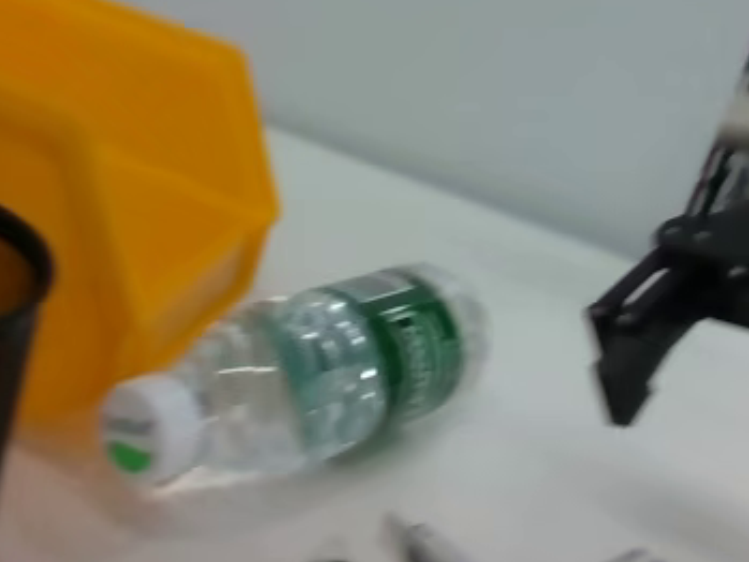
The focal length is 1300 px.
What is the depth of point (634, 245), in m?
0.818
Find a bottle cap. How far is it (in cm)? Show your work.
Location: (153, 425)
Edges: (128, 380), (176, 476)
Size in pixels = √((176 - 128)² + (476 - 380)²) = 107 px
Physical size ≈ 3.3 cm
Depth = focal length · physical size / size in pixels = 1300 · 3.3 / 107 = 40.1 cm
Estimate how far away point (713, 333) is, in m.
0.720
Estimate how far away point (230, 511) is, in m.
0.434
